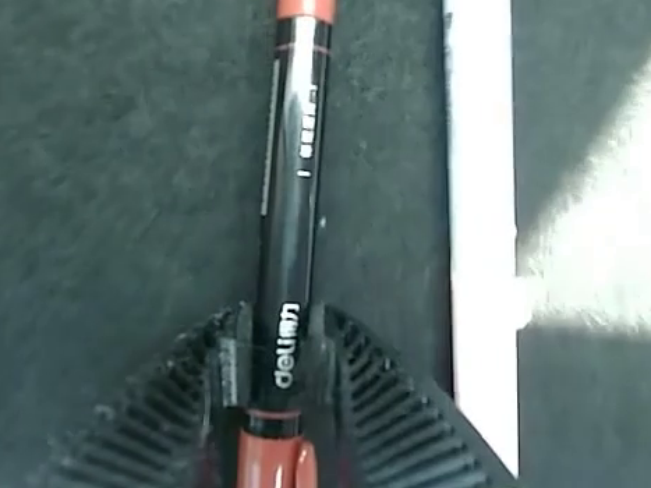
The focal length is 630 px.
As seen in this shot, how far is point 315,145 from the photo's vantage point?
0.14 meters

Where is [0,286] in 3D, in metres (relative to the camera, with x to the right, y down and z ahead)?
(-0.076, 0.010, 0.146)

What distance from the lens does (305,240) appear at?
5.21 inches

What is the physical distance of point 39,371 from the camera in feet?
0.49

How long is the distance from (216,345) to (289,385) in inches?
0.78

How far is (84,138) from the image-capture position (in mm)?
142

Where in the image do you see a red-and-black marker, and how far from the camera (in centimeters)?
(297,180), 13.1 centimeters

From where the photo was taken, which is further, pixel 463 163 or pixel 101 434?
pixel 463 163

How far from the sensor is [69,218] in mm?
144

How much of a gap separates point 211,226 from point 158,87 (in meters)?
0.03

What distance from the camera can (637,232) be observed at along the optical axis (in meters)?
0.16

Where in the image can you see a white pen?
(478, 180)

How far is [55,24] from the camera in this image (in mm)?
138

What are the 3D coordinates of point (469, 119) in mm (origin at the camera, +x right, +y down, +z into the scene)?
(32, -28, 143)

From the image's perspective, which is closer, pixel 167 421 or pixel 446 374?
pixel 167 421

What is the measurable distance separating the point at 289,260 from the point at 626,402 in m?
0.10

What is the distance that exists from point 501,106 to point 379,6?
0.118ft

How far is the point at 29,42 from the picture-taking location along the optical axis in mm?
139
